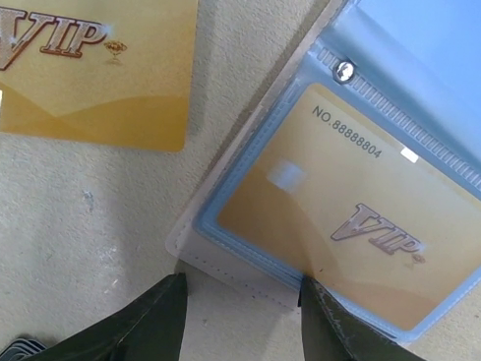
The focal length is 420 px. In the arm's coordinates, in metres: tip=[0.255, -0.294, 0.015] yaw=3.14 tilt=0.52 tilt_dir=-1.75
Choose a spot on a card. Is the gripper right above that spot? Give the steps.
Card: pixel (346, 208)
Spot straight below the gripper: (241, 279)
Error right in the picture ≈ 0.033 m
Error up in the picture ≈ 0.030 m
Picture right, in the arm's axes = (cos(yaw), sin(yaw)) = (cos(3.14), sin(3.14)) = (-1.000, 0.002)
Picture up, in the arm's axes = (-sin(yaw), cos(yaw)) = (-0.002, -1.000)
Move = error right × picture right + error up × picture up = 0.033 × (-1.000, 0.002) + 0.030 × (-0.002, -1.000) = (-0.033, -0.030) m
Target = tip + move = (0.255, -0.294) + (-0.033, -0.030) = (0.222, -0.324) m
Distance to move = √((-0.033)² + (-0.030)²) = 0.045 m
Lined up (within 0.02 m)? 0.045 ≥ 0.02, so no
